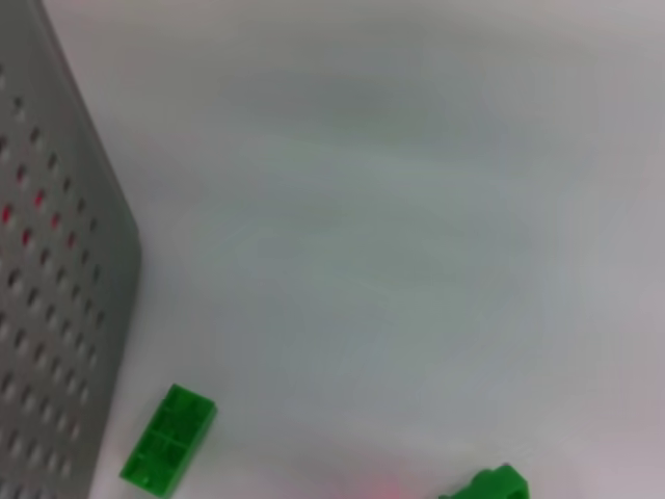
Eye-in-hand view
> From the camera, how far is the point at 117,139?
It's roughly 26.1 centimetres from the lens.
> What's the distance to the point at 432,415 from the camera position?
Approximately 21.1 centimetres.
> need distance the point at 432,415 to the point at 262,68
I get 16.4 centimetres.
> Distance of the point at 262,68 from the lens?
I'd estimate 27.8 centimetres.
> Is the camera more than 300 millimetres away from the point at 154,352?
No
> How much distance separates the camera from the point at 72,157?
Estimated at 16.1 centimetres.
